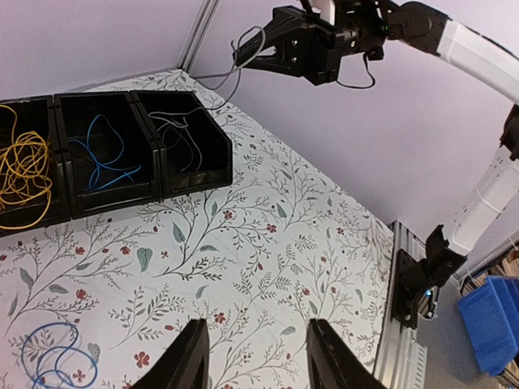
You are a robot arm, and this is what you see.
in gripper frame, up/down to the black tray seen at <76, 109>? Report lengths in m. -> up 0.053
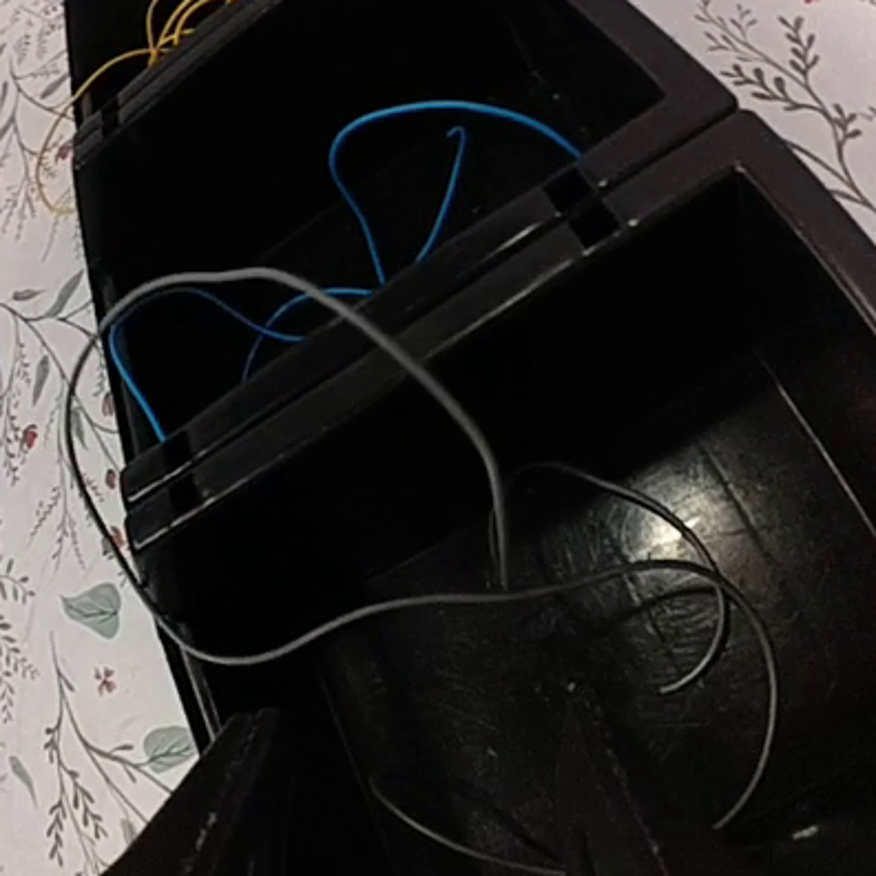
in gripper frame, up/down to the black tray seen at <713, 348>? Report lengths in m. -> up 0.022
